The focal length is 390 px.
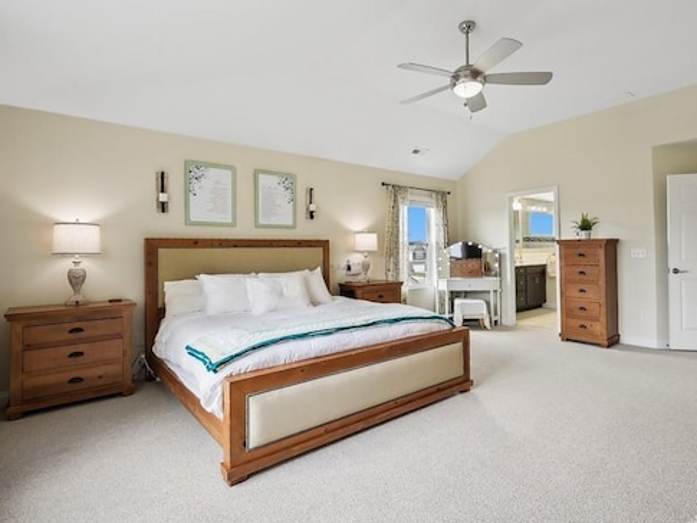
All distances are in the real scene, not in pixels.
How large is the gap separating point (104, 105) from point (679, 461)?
519 centimetres

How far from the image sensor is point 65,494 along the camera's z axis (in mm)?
2260

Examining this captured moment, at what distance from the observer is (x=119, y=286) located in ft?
13.5

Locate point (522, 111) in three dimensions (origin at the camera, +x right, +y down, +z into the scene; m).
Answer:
(2.34, -2.01, 5.00)

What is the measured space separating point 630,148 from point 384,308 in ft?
12.4

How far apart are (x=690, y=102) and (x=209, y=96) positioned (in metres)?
5.23

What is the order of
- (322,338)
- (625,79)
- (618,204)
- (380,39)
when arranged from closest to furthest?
(322,338) → (380,39) → (625,79) → (618,204)

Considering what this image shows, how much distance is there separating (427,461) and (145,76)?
3666mm

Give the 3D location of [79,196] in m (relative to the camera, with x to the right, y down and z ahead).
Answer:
(-2.49, -0.62, 3.92)

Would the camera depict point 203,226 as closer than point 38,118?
No

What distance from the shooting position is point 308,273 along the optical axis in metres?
4.72

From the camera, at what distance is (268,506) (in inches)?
81.3

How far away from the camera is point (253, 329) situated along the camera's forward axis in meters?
2.93

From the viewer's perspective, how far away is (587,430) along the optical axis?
8.56 ft

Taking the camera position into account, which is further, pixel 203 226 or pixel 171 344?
pixel 203 226

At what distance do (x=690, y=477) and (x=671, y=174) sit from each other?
3929mm

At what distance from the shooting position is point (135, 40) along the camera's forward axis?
2.84 metres

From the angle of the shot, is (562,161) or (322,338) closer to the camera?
(322,338)

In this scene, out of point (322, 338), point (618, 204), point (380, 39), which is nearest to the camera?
point (322, 338)

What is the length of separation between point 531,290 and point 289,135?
5630 millimetres

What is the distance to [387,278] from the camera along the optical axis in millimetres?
6042

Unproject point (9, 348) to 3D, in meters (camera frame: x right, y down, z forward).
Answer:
(-2.78, 0.71, 3.57)

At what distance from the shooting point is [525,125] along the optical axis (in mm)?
5527
